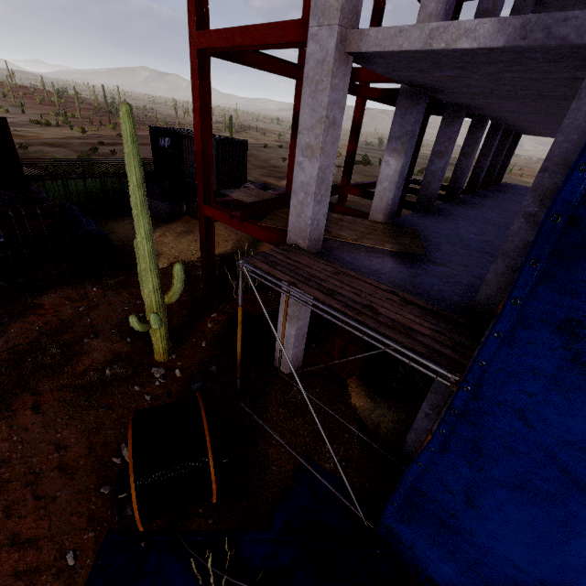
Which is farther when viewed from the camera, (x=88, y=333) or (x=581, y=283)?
(x=88, y=333)

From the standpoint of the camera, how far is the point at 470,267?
282 inches

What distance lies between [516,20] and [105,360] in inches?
415

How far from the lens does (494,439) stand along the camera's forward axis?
10.9ft

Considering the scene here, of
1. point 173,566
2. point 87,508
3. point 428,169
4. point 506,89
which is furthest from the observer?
point 428,169

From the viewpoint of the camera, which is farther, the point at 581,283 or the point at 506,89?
the point at 506,89

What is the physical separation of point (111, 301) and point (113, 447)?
602 centimetres

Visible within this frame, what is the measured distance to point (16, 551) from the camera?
185 inches

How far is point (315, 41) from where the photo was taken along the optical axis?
4984mm

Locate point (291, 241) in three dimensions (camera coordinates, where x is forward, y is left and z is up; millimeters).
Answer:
(6805, 32, 1201)

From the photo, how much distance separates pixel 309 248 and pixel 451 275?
129 inches

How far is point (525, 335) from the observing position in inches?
110

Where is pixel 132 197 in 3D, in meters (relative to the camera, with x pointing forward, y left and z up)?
(6.19, 3.39, 2.02)

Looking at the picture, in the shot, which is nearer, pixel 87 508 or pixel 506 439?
pixel 506 439

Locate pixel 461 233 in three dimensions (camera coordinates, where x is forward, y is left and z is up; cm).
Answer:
(973, -561, 196)

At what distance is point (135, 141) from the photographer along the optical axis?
5730 millimetres

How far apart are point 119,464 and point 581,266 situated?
25.8ft

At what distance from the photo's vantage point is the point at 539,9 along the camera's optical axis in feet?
40.0

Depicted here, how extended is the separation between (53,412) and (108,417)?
1.22 metres

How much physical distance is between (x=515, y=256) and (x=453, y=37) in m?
3.14

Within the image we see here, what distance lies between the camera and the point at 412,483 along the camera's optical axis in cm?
434

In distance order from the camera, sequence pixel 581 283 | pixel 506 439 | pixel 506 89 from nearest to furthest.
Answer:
pixel 581 283
pixel 506 439
pixel 506 89

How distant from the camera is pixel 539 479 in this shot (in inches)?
123
